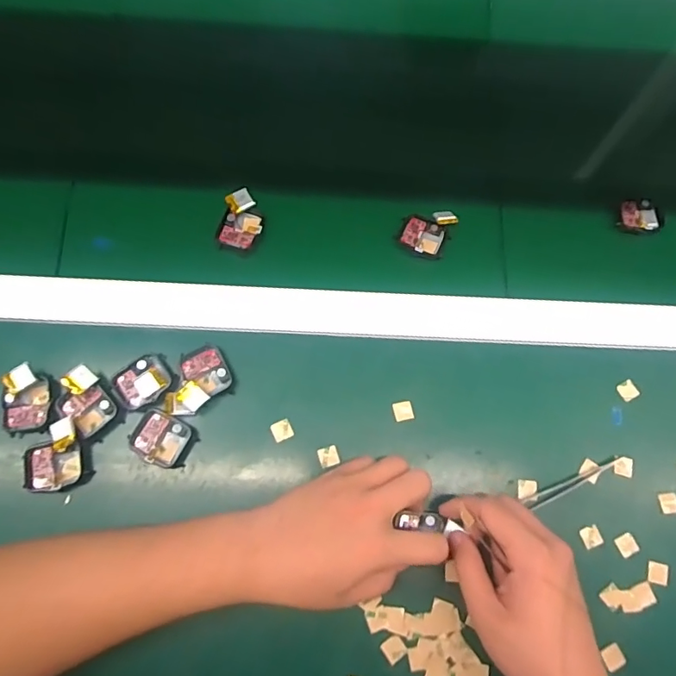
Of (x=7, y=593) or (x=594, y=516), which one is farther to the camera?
(x=594, y=516)

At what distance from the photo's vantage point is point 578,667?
30.0cm

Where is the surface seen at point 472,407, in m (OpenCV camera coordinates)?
(0.115, 0.059, 0.417)

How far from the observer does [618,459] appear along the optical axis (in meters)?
0.41

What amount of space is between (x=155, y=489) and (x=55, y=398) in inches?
4.31

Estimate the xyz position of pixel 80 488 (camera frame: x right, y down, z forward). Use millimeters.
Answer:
(-205, 120, 402)

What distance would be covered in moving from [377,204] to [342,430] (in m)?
0.21

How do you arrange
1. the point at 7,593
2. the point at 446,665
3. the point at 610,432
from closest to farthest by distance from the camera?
1. the point at 7,593
2. the point at 446,665
3. the point at 610,432

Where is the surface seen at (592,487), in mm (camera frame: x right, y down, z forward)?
(210, 123, 401)

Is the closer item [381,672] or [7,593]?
[7,593]

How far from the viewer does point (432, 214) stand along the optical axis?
0.46 metres

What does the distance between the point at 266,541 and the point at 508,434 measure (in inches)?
8.54

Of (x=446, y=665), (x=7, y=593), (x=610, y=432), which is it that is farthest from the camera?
(x=610, y=432)

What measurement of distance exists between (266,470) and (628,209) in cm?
41.7

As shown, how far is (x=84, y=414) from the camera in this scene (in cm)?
40.7

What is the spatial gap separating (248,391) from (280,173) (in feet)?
2.22

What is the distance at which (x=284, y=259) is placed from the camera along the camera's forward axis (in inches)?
18.27

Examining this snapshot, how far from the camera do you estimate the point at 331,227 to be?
0.47 meters

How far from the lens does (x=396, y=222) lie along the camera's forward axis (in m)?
0.46

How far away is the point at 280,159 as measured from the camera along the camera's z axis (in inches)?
38.22

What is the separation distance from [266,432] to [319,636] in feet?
0.52

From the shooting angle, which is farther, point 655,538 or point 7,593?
point 655,538

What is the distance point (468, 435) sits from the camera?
16.23 inches
